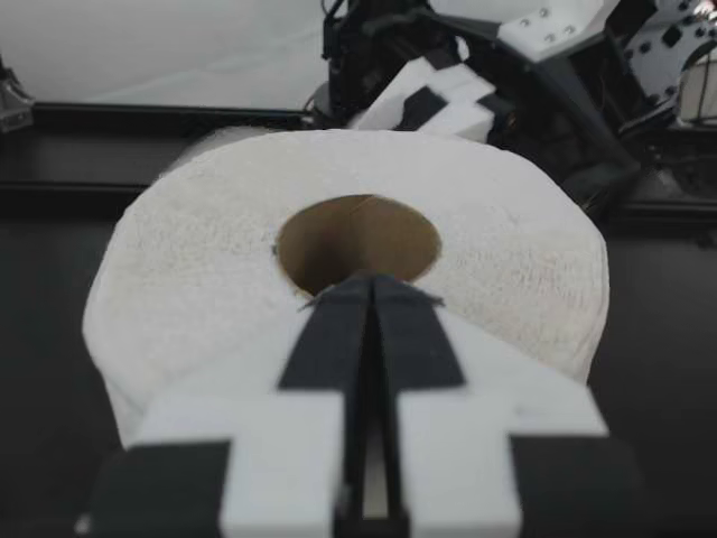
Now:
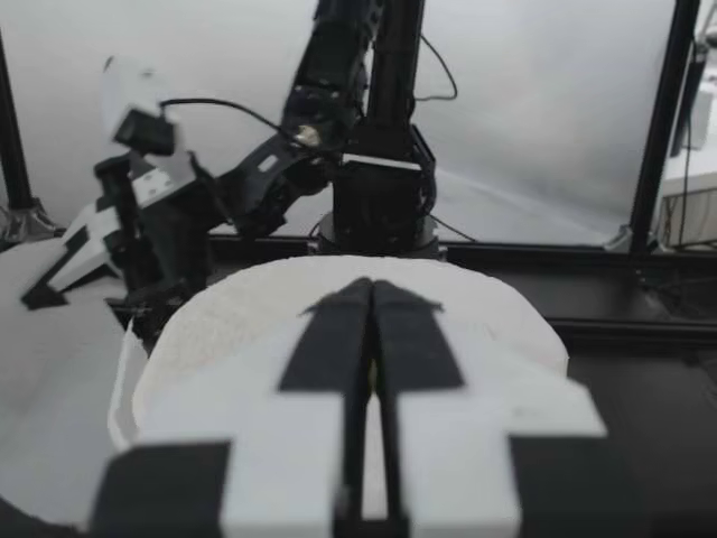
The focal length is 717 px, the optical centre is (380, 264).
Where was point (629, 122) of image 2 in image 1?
out of view
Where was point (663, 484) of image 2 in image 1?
[672, 370]
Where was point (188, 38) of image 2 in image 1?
out of view
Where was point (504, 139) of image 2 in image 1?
[515, 1]
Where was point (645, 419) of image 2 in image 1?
[656, 303]
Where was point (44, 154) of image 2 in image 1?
out of view
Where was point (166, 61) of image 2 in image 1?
out of view
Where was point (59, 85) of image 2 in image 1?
out of view
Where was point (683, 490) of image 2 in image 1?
[693, 376]
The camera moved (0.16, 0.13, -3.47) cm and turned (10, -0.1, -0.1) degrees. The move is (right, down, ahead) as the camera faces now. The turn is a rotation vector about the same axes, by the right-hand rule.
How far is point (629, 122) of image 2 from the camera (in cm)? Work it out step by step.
Same point in image 1: out of view, so can't triangulate
Depth: about 78.8 cm
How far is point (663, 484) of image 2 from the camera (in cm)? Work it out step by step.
Same point in image 1: (672, 370)
Lens distortion: small
With the camera's turn undone = (672, 370) rotated by (-10, 0.1, 0.1) degrees = (686, 503)
Disparity in x = 686 - 663 = 23 px
Pixels from centre = 686 - 380 = 306 px
Depth = (focal length * move right - pixels from centre * move ahead) / disparity = (717 * 0.16 - 306 * (-3.47)) / 23 = (114.72 - (-1061.82)) / 23 = 1176.54 / 23 = 51.2 cm
